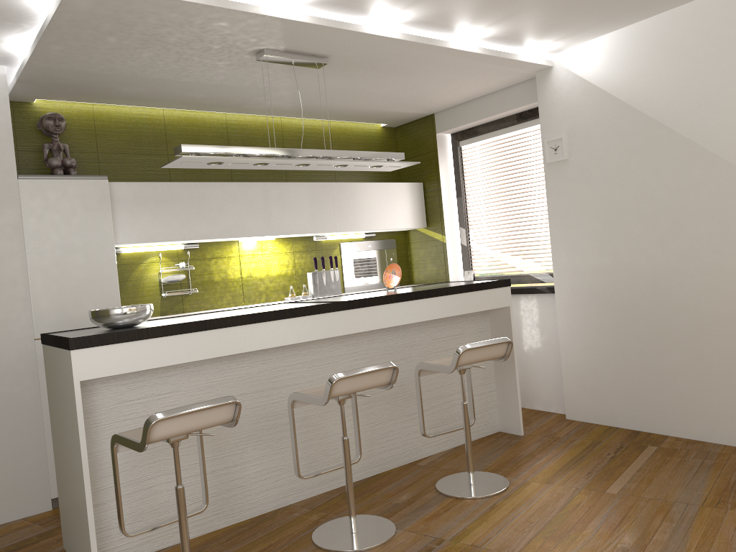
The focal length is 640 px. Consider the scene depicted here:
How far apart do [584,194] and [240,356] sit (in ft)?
8.96

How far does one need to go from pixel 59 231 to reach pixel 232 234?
126cm

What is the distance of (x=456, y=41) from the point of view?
13.9 feet

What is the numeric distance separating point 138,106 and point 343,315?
97.9 inches

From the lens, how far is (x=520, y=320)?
5333 millimetres

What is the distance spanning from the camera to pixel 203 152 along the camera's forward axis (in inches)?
139

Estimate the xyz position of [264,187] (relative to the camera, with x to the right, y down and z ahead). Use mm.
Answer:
(-823, -703, 5089)

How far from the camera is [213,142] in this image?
5202 millimetres

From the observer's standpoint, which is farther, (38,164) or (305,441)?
(38,164)

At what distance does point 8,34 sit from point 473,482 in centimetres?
358

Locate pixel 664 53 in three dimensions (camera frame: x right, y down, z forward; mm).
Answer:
(1894, -1421, 4072)

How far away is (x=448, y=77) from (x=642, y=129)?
144 cm

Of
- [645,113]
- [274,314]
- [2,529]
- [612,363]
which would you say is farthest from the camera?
[612,363]

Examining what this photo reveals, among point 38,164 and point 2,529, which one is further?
point 38,164

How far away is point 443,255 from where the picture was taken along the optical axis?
6.00 m

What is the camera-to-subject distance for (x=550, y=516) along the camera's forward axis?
317cm

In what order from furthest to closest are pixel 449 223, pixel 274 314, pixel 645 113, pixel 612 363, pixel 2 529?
pixel 449 223 → pixel 612 363 → pixel 645 113 → pixel 2 529 → pixel 274 314

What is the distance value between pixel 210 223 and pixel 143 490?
7.18ft

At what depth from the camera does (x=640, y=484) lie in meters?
3.47

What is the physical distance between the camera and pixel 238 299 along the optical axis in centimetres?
528

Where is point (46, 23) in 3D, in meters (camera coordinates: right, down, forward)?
(-1.61, -1.26, 3.18)

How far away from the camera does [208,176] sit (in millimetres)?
5158

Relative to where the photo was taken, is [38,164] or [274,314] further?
[38,164]
